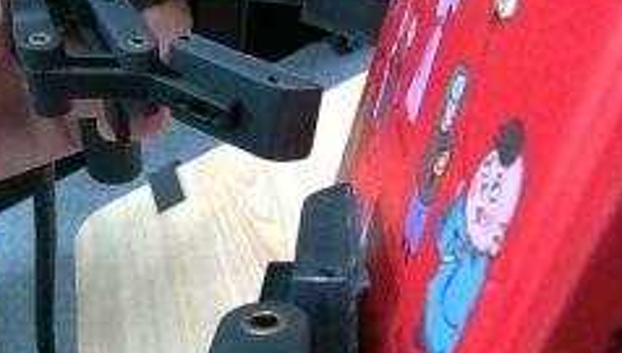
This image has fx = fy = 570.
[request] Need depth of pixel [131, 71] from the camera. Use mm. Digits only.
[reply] 146
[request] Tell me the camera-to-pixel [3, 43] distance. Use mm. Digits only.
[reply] 173
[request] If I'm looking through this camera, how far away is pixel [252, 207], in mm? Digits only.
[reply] 358
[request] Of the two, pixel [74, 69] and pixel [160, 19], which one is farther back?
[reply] pixel [160, 19]
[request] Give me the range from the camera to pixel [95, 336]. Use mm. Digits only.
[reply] 326
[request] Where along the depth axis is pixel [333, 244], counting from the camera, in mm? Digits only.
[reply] 92
